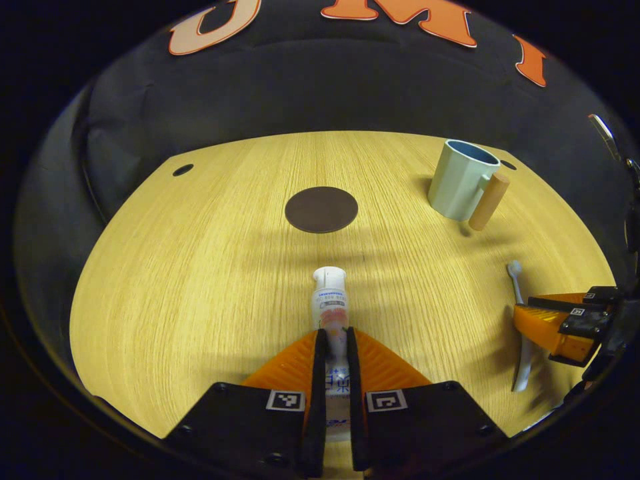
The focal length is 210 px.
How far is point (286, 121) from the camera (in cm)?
45.9
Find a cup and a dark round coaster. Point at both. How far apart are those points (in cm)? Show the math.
Cup: at (467, 165), depth: about 20.1 cm
Dark round coaster: at (323, 207), depth: about 28.1 cm
Gap across the image: about 18.0 cm
Depth gap = 28.1 - 20.1 = 8.0 cm
Straight-line distance = sqrt(gap across the image^2 + depth gap^2) = sqrt(18.0^2 + 8.0^2) = 19.7 cm
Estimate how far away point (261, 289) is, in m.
0.20
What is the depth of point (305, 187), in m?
0.32
